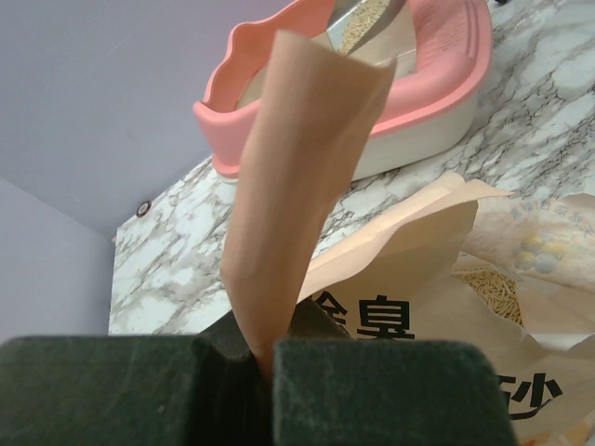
How far are the point at (290, 224) and the point at (130, 217) from each other, in cm?
=> 78.6
How far are the point at (454, 46) and the point at (159, 236) from each other, in cm?
=> 54.3
How far are the point at (203, 148) and the point at (195, 256) from each other, in cm?
=> 25.8
